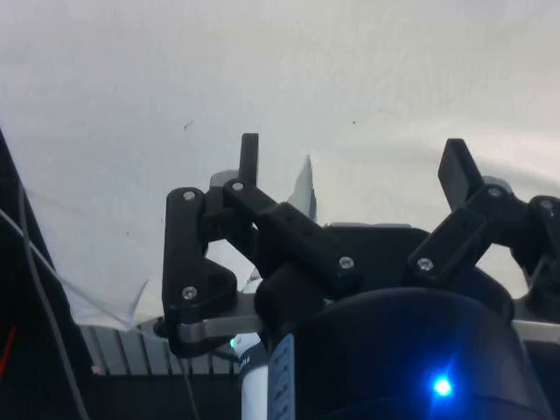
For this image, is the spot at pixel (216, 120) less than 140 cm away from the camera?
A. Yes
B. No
A
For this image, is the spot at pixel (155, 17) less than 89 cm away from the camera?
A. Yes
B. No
A
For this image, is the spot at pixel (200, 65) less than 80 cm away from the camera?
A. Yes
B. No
A
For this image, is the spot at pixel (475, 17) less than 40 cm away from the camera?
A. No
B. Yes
A
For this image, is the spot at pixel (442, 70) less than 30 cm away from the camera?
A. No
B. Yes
A
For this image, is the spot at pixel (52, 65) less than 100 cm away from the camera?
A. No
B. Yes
B
